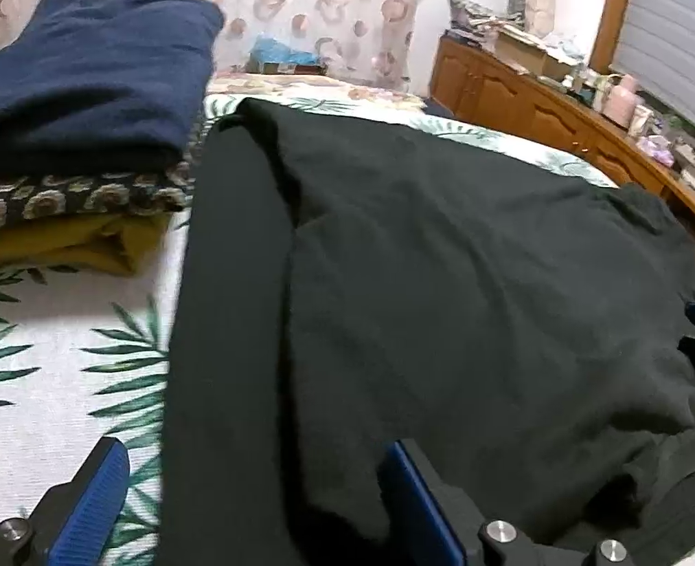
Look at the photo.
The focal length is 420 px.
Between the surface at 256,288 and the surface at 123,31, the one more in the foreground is the surface at 256,288.
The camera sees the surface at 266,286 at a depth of 16.8 centimetres.
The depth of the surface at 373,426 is 12.8 centimetres.
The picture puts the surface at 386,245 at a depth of 20.1 centimetres.
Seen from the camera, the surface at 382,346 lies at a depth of 15.4 centimetres.
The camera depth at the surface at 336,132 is 28.2 centimetres.
